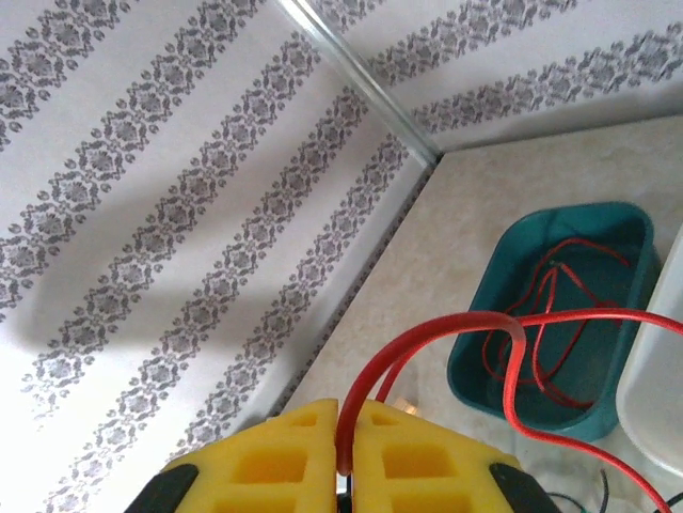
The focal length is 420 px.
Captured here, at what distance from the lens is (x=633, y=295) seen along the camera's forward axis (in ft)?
1.16

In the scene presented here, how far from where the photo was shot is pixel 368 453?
0.220 ft

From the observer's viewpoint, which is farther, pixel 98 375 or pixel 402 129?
pixel 402 129

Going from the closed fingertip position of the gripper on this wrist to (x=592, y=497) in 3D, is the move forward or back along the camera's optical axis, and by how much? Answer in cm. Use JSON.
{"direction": "forward", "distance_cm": 25.6}

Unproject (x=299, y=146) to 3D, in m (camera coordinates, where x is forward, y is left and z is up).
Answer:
(0.788, 0.080, 0.214)

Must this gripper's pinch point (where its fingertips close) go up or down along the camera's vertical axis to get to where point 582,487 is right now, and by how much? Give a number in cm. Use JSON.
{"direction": "down", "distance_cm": 16.0}

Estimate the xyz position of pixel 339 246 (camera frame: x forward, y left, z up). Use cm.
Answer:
(85.6, 0.4, 3.0)

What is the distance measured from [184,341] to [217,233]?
0.643 ft

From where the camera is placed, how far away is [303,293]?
2.719 feet

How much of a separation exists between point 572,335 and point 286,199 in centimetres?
52.9

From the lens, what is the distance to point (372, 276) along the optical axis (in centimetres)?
79.6

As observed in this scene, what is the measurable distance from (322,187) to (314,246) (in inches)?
4.56

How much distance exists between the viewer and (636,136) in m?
0.54

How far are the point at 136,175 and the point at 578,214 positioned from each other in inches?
24.65

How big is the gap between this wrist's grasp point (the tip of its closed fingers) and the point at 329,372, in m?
0.65

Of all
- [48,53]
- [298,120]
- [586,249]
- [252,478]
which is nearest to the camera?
[252,478]

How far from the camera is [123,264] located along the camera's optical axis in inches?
26.25

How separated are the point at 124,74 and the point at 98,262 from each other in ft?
0.96

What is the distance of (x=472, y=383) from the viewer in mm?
460

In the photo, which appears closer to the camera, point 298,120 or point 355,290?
point 298,120

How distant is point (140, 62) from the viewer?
644 mm

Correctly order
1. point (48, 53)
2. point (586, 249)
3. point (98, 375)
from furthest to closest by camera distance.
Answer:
point (98, 375) → point (48, 53) → point (586, 249)

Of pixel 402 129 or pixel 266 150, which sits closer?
pixel 266 150

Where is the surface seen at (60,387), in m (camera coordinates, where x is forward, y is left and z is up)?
(0.643, 0.436, -0.196)

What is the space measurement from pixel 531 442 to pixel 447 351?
6.57 inches

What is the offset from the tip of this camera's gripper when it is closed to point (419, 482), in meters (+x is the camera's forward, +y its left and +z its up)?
(-0.033, -0.011, 0.004)

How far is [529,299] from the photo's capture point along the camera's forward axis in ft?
1.65
